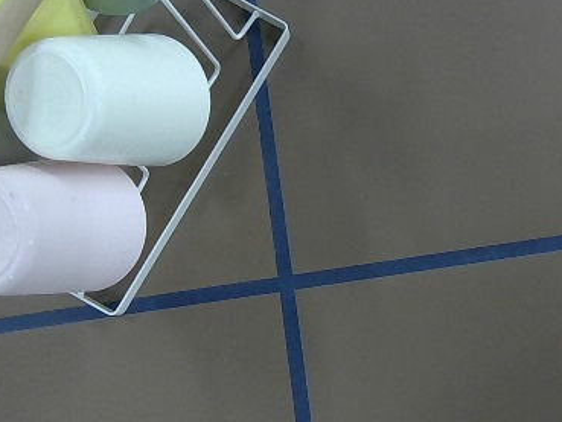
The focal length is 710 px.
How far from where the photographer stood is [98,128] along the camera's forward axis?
0.339 metres

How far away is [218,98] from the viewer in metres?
0.495

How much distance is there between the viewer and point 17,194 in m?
0.328

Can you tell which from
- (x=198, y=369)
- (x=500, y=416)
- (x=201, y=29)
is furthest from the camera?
(x=201, y=29)

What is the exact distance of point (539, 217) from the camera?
1.494 feet

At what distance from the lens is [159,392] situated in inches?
18.54

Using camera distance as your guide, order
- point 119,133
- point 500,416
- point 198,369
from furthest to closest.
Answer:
point 198,369 → point 500,416 → point 119,133

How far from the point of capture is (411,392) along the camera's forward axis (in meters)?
0.450

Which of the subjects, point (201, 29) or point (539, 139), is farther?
point (201, 29)

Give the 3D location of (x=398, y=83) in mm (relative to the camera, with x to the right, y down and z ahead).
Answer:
(81, -88, 481)

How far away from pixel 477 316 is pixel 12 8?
0.319 meters

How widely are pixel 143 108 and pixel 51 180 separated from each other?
0.055 meters

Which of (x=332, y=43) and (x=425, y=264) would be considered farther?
(x=332, y=43)

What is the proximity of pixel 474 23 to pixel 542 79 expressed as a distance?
0.202 ft

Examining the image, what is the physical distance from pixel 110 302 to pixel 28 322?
5.7cm

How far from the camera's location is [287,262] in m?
0.473

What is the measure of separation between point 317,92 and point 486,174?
0.421ft

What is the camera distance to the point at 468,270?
1.497 feet

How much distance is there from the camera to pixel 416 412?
0.448m

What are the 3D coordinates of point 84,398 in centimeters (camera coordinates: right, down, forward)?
(-12.7, 12.1, 47.7)

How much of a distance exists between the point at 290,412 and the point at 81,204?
197 millimetres

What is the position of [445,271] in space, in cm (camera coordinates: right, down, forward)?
(10.8, 4.0, 45.8)

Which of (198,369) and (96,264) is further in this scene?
(198,369)
